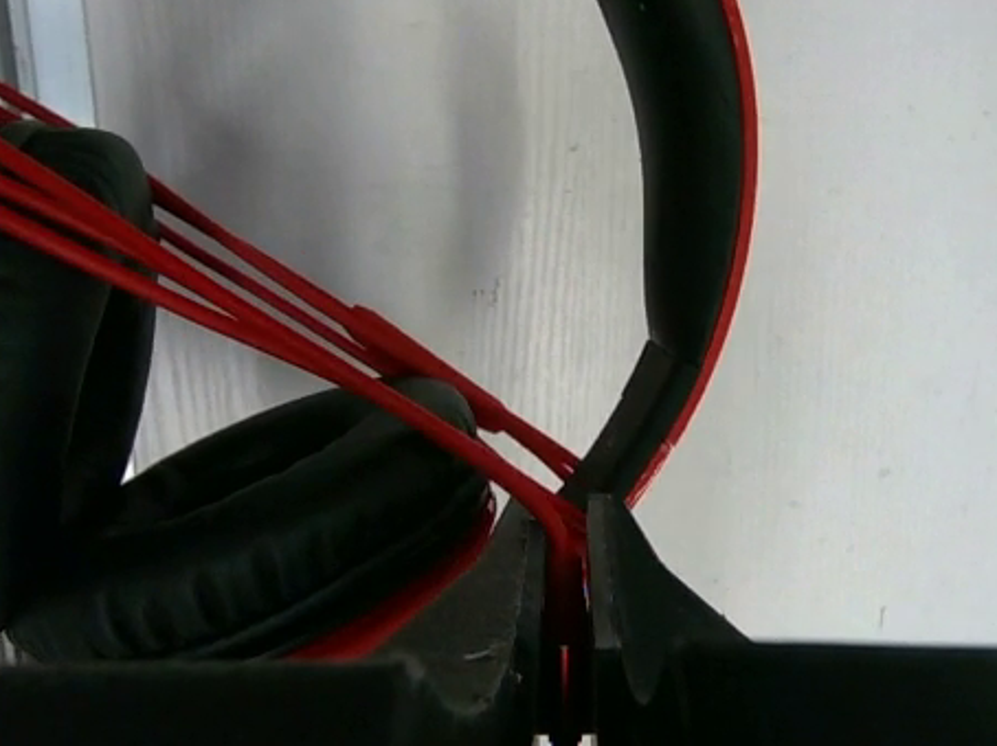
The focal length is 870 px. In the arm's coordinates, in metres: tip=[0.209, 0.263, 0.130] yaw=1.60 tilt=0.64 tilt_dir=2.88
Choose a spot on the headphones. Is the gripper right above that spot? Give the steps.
Headphones: pixel (25, 249)
Spot straight below the gripper: (563, 501)
Error right in the image ~ -0.080 m
Error up in the image ~ 0.045 m
Image right, in the arm's axes = (cos(yaw), sin(yaw)) = (cos(1.60), sin(1.60)) = (-0.029, 1.000)
Image up, in the arm's axes = (-sin(yaw), cos(yaw)) = (-1.000, -0.029)
Move = error right * image right + error up * image up = -0.080 * (-0.029, 1.000) + 0.045 * (-1.000, -0.029) = (-0.043, -0.081) m
Goal = tip + move = (0.209, 0.263) + (-0.043, -0.081) = (0.166, 0.182) m
Distance to move = sqrt((-0.043)**2 + (-0.081)**2) = 0.092 m
Lined up (within 0.02 m)? 0.092 >= 0.02, so no
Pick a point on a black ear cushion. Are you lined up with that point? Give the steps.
Black ear cushion: pixel (279, 525)
Spot straight below the gripper: (563, 501)
Error right in the image ~ -0.047 m
Error up in the image ~ -0.001 m
Image right, in the arm's axes = (cos(yaw), sin(yaw)) = (cos(1.60), sin(1.60)) = (-0.029, 1.000)
Image up, in the arm's axes = (-sin(yaw), cos(yaw)) = (-1.000, -0.029)
Move = error right * image right + error up * image up = -0.047 * (-0.029, 1.000) + (-0.001) * (-1.000, -0.029) = (0.002, -0.047) m
Goal = tip + move = (0.209, 0.263) + (0.002, -0.047) = (0.211, 0.216) m
Distance to move = sqrt(0.002**2 + (-0.047)**2) = 0.047 m
Lined up (within 0.02 m)? 0.047 >= 0.02, so no
